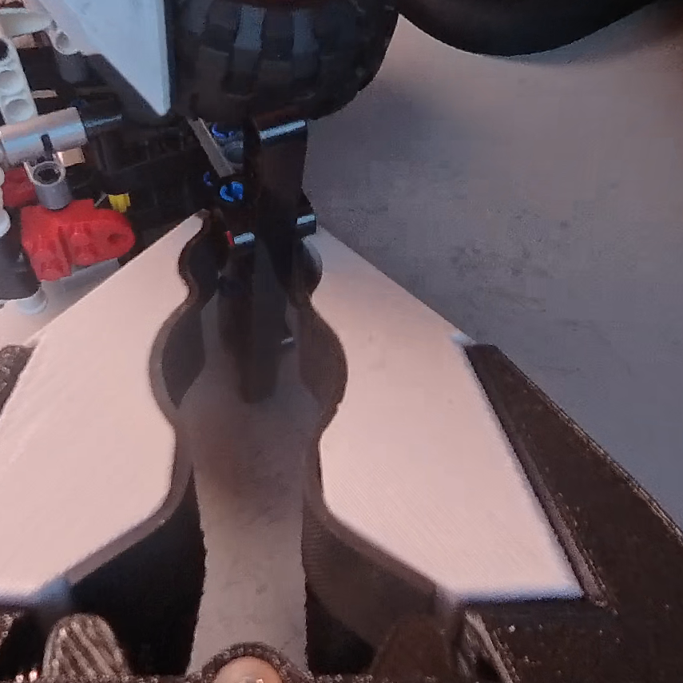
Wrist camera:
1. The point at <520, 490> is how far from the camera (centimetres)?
approximately 7.9 cm
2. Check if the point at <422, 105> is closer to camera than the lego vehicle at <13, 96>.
nope
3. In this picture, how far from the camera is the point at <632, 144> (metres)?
approximately 0.244 m
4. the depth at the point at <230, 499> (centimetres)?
approximately 17.0 cm
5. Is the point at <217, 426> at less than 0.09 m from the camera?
nope
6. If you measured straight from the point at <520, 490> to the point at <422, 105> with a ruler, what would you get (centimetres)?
approximately 19.5 cm
